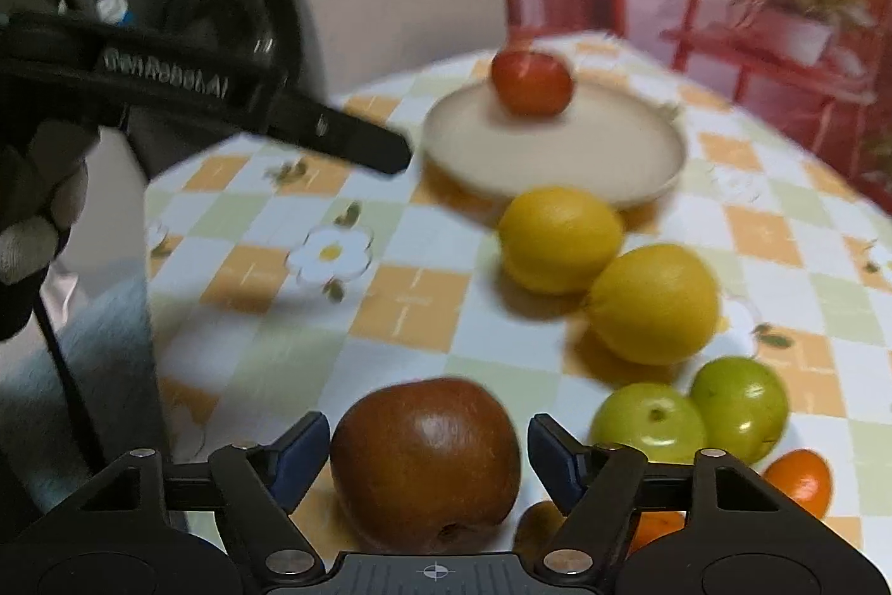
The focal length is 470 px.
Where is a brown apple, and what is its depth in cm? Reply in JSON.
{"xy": [425, 463], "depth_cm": 11.7}
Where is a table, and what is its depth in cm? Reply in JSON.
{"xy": [402, 307], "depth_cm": 26.1}
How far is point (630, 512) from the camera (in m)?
0.070
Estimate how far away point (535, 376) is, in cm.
22.4
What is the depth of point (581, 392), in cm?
21.5
